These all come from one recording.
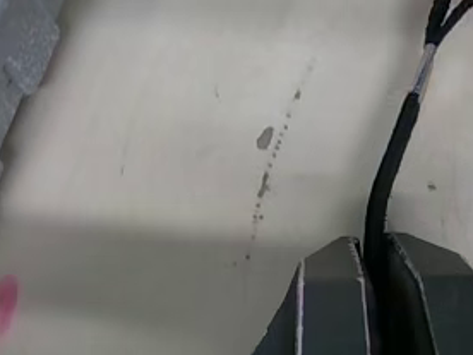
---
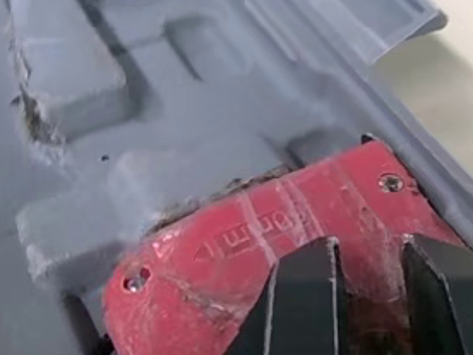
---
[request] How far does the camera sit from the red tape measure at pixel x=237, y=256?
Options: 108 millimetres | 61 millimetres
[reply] 108 millimetres
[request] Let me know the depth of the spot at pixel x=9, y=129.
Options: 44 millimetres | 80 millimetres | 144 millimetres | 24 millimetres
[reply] 144 millimetres
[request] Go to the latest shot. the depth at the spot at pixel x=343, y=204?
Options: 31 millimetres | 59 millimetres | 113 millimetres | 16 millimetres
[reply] 113 millimetres
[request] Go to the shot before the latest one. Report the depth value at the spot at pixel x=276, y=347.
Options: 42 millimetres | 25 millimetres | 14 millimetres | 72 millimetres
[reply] 72 millimetres
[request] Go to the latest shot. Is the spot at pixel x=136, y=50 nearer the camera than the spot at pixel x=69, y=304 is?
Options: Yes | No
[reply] No
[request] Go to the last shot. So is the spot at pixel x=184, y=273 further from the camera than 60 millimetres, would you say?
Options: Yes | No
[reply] Yes
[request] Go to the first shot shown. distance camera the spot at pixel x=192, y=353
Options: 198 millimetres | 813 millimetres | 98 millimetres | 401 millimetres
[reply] 98 millimetres
